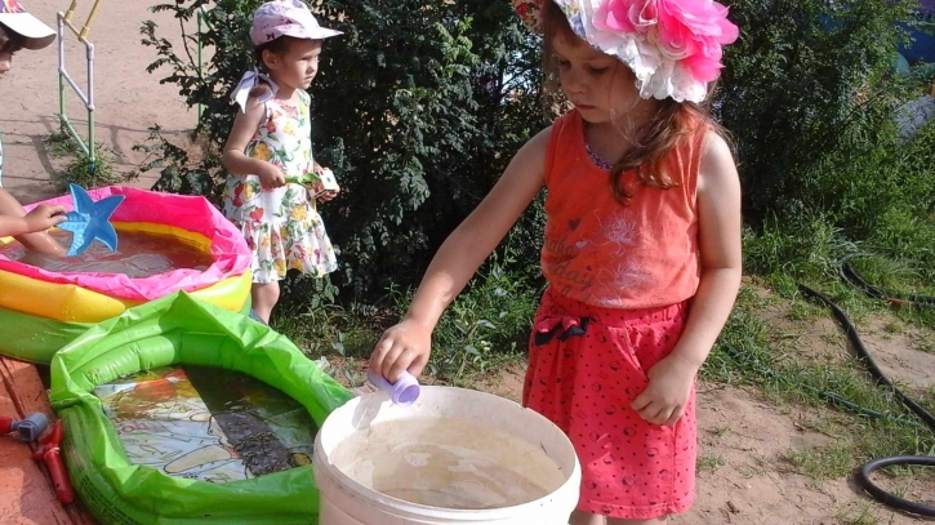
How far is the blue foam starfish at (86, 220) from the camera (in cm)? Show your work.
Edges: (74, 183), (74, 256)
True size ≈ 20.9 cm
Size in the image = 256 - 183 = 73 px
Focal length ≈ 960 px
Distance = focal length * true size / size in the image = 960 * 20.9 / 73 = 274.8 cm
